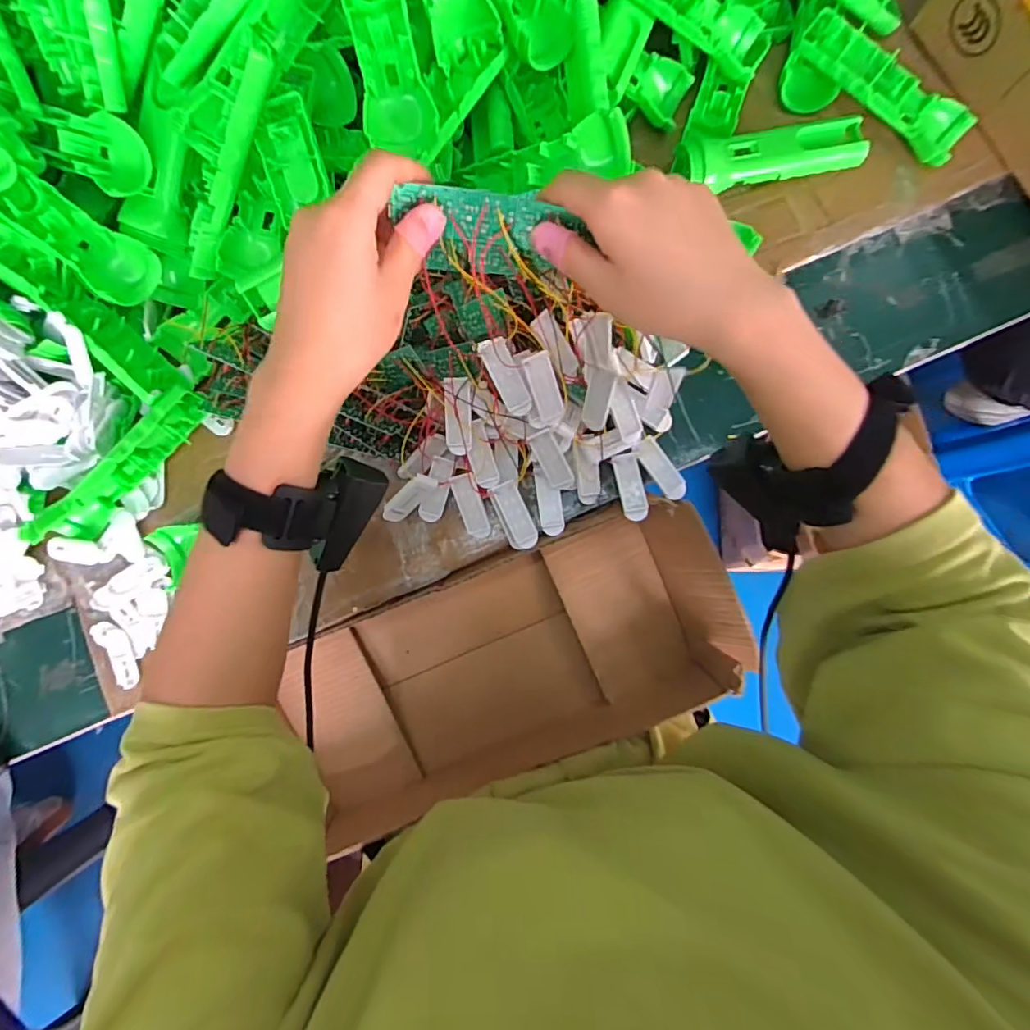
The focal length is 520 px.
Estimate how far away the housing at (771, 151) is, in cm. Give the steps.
Opposite edges: (672, 168), (870, 146)
Actual size ≈ 17.3 cm
Size in the image = sqrt((870 - 672)^2 + (168 - 146)^2) = 199 px
Distance from the camera = focal length * actual size / size in the image = 520 * 17.3 / 199 = 45.2 cm
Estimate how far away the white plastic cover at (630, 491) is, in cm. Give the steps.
Opposite edges: (621, 453), (639, 521)
Actual size ≈ 5.9 cm
Size in the image = sqrt((639 - 621)^2 + (521 - 453)^2) = 70 px
Distance from the camera = focal length * actual size / size in the image = 520 * 5.9 / 70 = 43.8 cm
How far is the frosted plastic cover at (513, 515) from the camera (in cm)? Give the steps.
Opposite edges: (500, 483), (529, 549)
Actual size ≈ 6.1 cm
Size in the image = sqrt((529 - 500)^2 + (549 - 483)^2) = 72 px
Distance from the camera = focal length * actual size / size in the image = 520 * 6.1 / 72 = 44.1 cm
